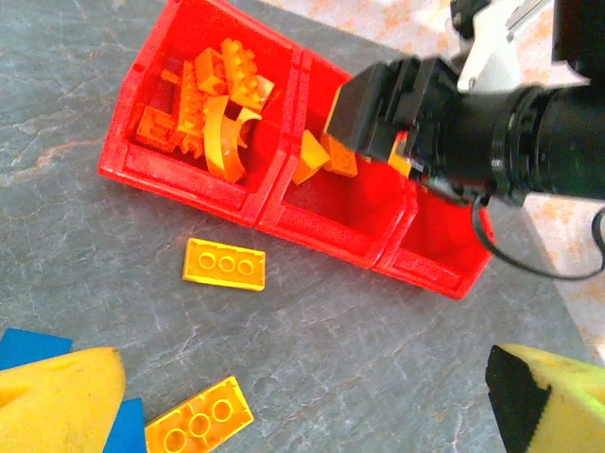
A string stretched from the surface at (538, 406) to the containers at (181, 180) would measure 25.3 centimetres.
A string stretched from the surface at (352, 226) to the surface at (526, 106) would measure 21.3 centimetres.
A string stretched from the surface at (533, 440) to the surface at (105, 302) would measure 25.0 centimetres.
A string stretched from the surface at (270, 266) to the surface at (43, 306) would measure 16.7 centimetres.
The containers at (181, 180) is at a depth of 27.5 centimetres.
When the surface at (105, 302) and the surface at (538, 406) are compared by distance to the camera, the closer is the surface at (538, 406).
